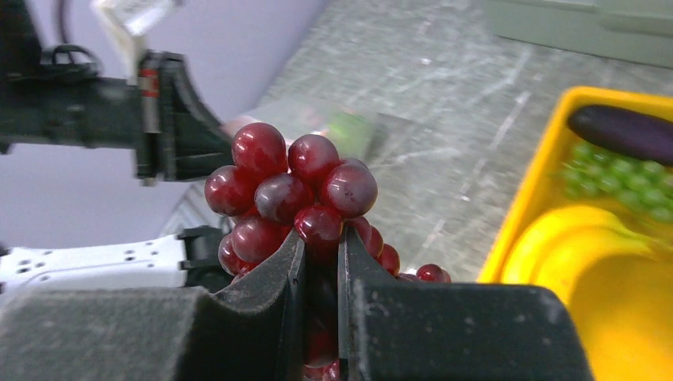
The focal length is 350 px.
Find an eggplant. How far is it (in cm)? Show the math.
Pixel: (634, 134)
Endpoints: (617, 153), (628, 109)
Size in the image = sqrt((628 - 617)^2 + (153 - 109)^2) = 45 px
True size: about 4.7 cm
Distance from the camera = focal length * true size / size in the image = 350 * 4.7 / 45 = 36.6 cm
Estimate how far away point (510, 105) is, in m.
0.49
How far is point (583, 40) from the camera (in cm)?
43.3
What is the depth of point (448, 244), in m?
0.46
